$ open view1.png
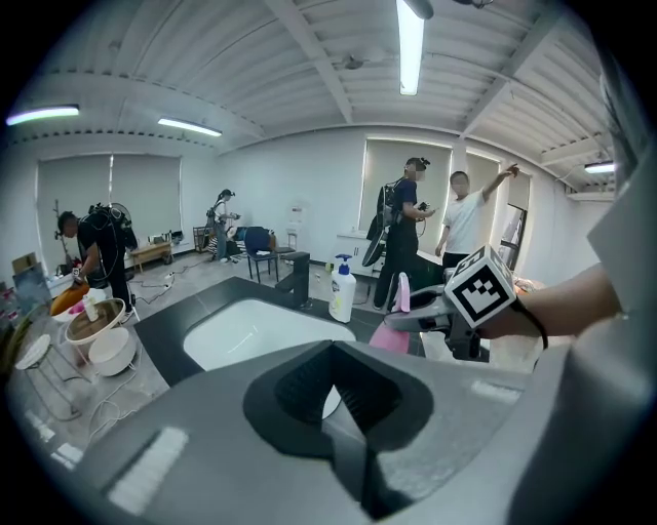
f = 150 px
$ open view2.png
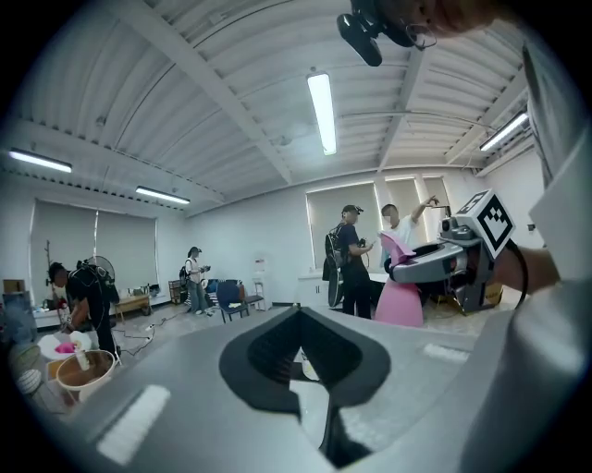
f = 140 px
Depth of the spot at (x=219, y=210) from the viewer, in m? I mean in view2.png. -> 3.57
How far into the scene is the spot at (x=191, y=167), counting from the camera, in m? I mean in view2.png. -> 1.98
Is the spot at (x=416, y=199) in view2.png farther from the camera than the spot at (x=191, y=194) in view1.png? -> no
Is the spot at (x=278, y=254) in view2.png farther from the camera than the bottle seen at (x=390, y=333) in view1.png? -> yes
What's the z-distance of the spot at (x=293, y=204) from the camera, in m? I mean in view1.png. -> 2.99
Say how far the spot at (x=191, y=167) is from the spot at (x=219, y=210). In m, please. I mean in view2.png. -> 1.69
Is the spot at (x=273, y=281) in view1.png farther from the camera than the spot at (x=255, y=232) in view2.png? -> no
